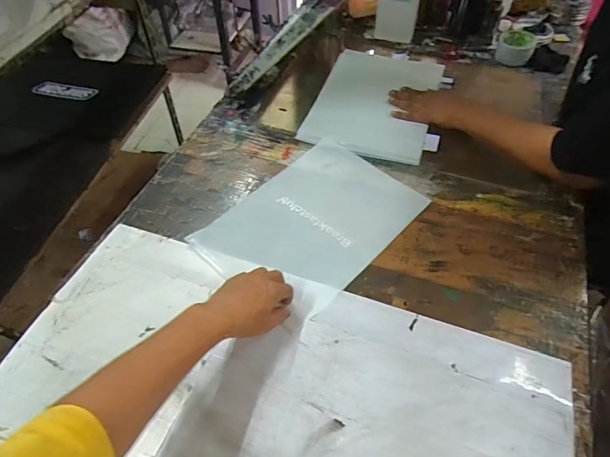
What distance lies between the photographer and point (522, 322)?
0.585 meters

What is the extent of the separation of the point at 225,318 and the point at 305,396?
0.492 ft

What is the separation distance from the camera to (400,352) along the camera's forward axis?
1.809 feet

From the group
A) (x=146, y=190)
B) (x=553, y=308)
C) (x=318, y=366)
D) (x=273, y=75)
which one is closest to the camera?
(x=318, y=366)

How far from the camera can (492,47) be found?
108.5 centimetres

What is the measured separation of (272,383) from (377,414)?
0.135 meters

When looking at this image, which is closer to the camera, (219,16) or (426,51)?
(426,51)

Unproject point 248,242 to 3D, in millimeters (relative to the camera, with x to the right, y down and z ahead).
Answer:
(-93, 23, 672)

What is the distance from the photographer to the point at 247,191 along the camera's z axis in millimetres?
757

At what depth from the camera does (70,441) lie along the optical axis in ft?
0.989

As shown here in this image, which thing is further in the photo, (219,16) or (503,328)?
(219,16)

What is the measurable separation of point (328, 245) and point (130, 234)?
33.6 cm

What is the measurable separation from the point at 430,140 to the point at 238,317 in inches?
22.46

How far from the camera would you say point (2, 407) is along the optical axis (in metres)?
0.530

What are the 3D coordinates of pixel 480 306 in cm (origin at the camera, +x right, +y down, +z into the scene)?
(25.7, 11.5, 60.2)

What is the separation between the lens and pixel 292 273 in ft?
2.113

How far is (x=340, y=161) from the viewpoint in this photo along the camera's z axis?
0.804 meters

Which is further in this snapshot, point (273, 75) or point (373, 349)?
point (273, 75)

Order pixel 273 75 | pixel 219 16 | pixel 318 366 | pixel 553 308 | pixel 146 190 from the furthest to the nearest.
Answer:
pixel 219 16 → pixel 273 75 → pixel 146 190 → pixel 553 308 → pixel 318 366

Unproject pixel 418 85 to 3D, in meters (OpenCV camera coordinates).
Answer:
(0.267, -0.337, 0.971)

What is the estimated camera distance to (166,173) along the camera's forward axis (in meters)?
0.800

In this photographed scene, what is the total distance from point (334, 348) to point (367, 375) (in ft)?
0.174

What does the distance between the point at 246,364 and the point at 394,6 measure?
37.60 inches
